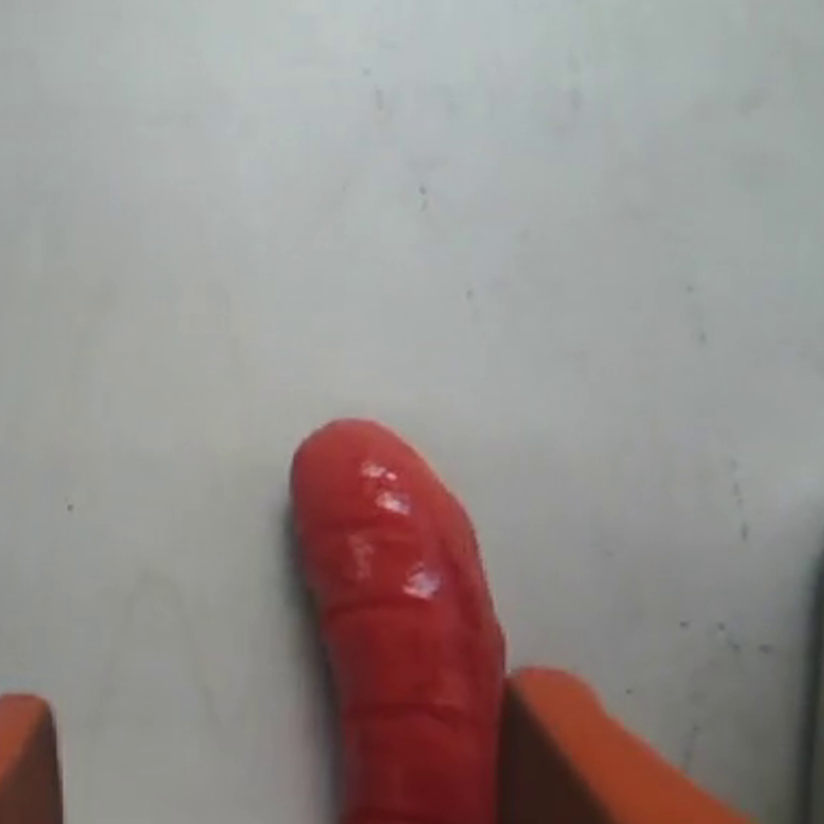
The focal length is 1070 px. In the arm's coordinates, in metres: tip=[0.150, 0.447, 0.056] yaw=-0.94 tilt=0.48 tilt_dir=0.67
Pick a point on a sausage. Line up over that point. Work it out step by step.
Sausage: pixel (407, 718)
Where the gripper would land: (281, 714)
Offset right in the image ≈ 0.019 m
Offset up in the image ≈ 0.002 m
Image right, in the arm's axes = (cos(yaw), sin(yaw)) = (cos(-0.94), sin(-0.94)) = (0.590, -0.808)
Image up, in the arm's axes = (-sin(yaw), cos(yaw)) = (0.808, 0.590)
Move = offset right * image right + offset up * image up = 0.019 * (0.590, -0.808) + 0.002 * (0.808, 0.590) = (0.013, -0.014) m
Target = tip + move = (0.150, 0.447) + (0.013, -0.014) = (0.163, 0.433) m
Distance to move = sqrt(0.013^2 + (-0.014)^2) = 0.019 m
Already lined up (within 0.02 m)? 0.019 < 0.02, so yes
